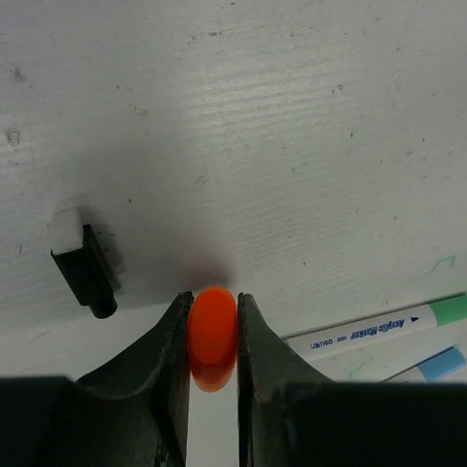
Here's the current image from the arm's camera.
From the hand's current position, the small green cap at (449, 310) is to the right.
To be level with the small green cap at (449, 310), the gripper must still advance 2.8 centimeters.
